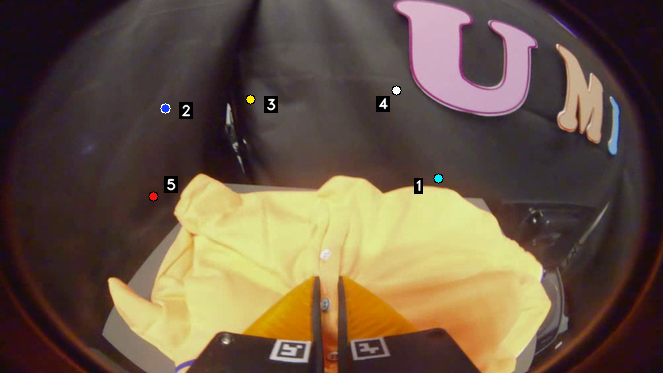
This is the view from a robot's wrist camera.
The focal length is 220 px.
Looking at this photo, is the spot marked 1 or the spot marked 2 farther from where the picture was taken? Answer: The spot marked 1
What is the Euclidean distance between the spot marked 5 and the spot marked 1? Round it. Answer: 23 in
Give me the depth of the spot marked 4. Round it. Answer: 14 in
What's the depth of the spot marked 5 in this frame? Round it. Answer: 10 in
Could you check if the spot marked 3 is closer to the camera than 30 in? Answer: Yes
